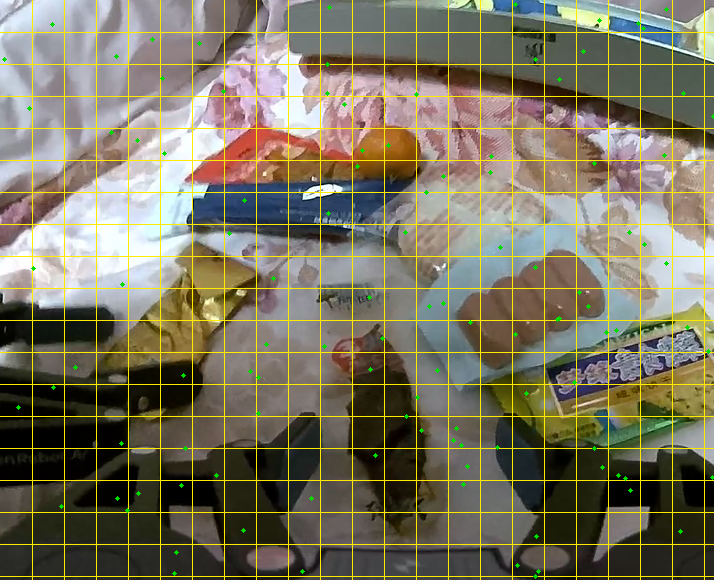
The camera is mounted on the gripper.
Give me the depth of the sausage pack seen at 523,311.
It's about 181 mm away.
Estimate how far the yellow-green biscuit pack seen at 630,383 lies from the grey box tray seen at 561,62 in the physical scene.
Close to 158 mm.
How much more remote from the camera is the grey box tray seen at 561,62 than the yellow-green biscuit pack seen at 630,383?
Just about 43 mm.
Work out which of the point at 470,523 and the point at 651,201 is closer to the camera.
The point at 470,523, I think.
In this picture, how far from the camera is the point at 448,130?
274 mm or so.
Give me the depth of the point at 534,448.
That's 91 mm.
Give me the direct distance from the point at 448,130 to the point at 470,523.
Around 224 mm, point to point.
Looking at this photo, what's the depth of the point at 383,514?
147 mm, roughly.
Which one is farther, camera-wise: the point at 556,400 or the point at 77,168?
The point at 77,168.
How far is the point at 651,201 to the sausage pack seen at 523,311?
My estimate is 109 mm.
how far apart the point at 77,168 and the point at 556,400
412 mm
